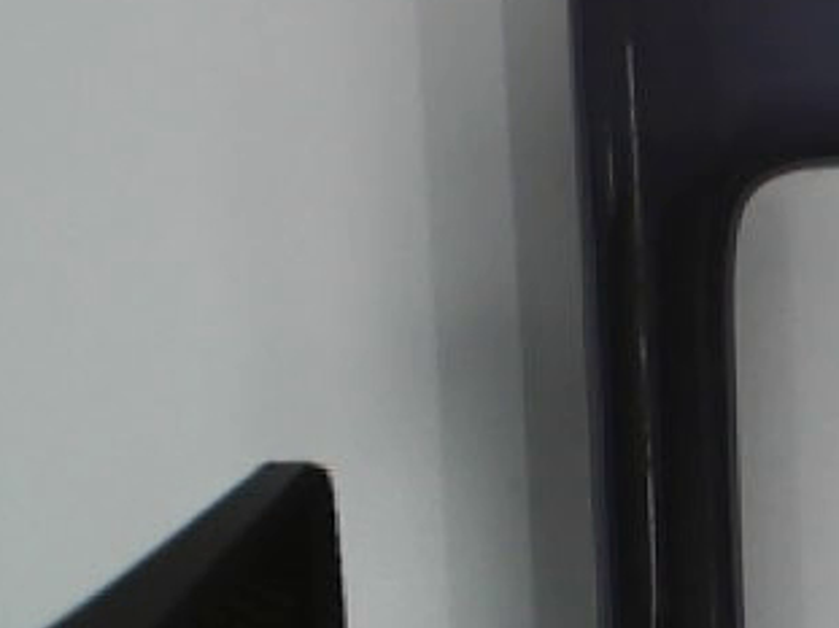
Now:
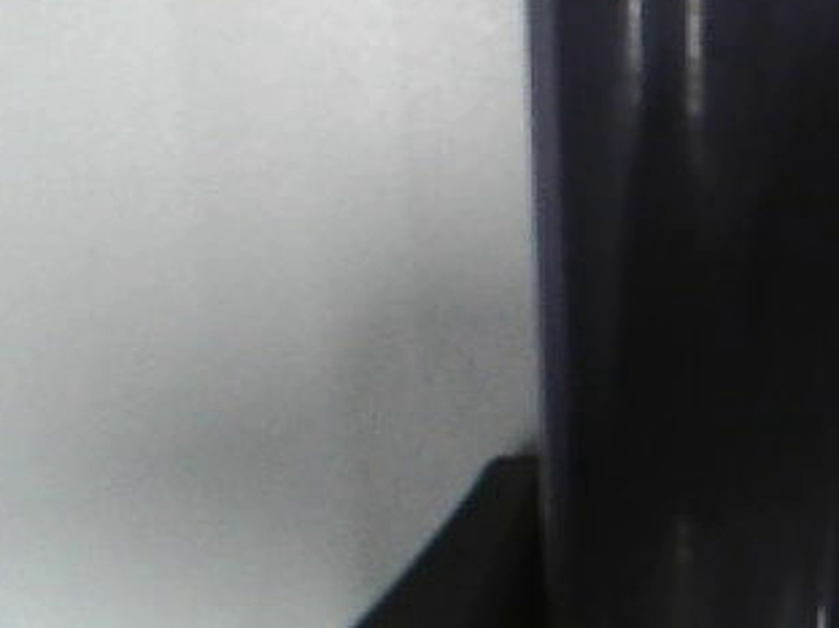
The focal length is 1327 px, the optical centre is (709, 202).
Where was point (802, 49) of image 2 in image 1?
[643, 160]
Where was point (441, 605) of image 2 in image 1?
on the gripper
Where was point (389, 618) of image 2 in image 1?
on the gripper
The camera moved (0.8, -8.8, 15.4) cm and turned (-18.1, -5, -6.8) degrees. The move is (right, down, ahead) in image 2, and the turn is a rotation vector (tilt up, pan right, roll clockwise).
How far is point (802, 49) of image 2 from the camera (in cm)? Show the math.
In image 1: (643, 160)
Lens distortion: small
Corrected for the turn = (643, 160) rotated by (18.1, 5, 6.8) degrees = (791, -279)
Disparity in y = -279 - 49 = -328 px
Pixels from centre = -279 - 202 = -481 px
Depth = (focal length * move down - pixels from centre * move ahead) / disparity = (1327 * (-8.8) - (-481) * 15.4) / (-328) = (-11677.6 - (-7407.4)) / (-328) = -4270.2 / (-328) = 13.0 cm
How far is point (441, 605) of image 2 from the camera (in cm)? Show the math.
In image 1: it moves with the camera, so can't triangulate
Estimated depth ~ 9.0 cm
